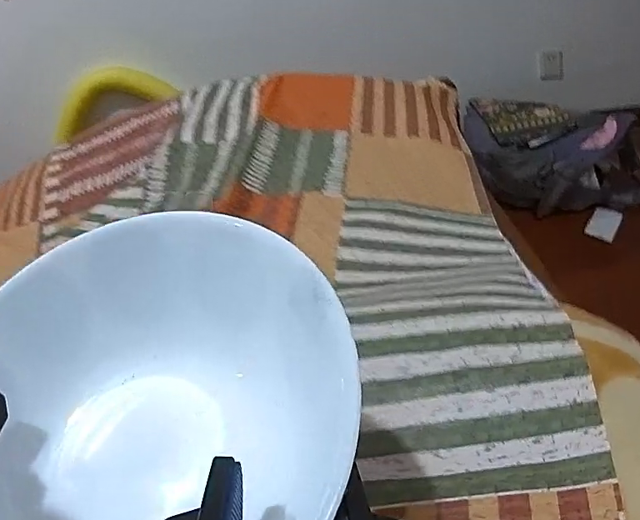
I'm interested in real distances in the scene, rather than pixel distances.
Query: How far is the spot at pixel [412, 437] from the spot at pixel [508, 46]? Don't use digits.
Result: one hundred forty-five centimetres
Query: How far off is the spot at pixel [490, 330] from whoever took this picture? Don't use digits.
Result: twenty-five centimetres
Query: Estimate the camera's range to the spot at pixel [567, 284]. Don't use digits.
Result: one hundred eight centimetres
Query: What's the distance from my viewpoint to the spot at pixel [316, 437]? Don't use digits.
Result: twelve centimetres
